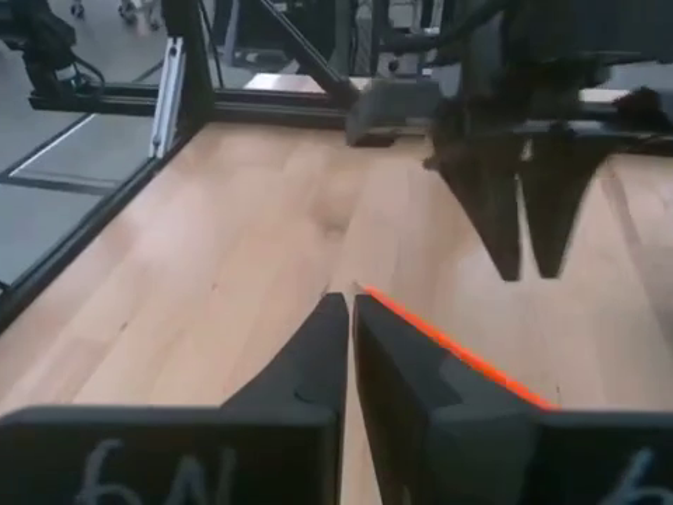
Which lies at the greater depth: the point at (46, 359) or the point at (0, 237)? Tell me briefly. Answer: The point at (0, 237), by depth.
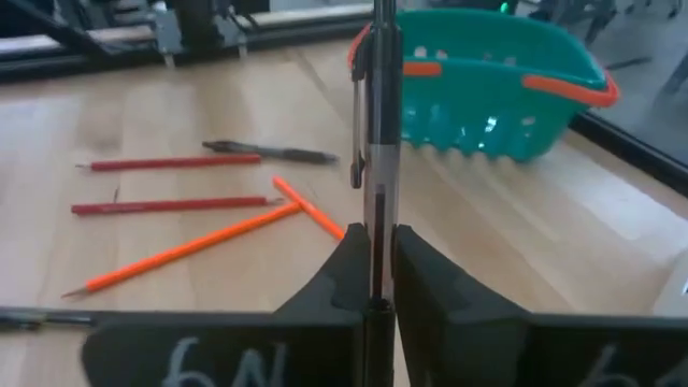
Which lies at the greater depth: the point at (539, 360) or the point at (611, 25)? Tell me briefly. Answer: The point at (611, 25), by depth.
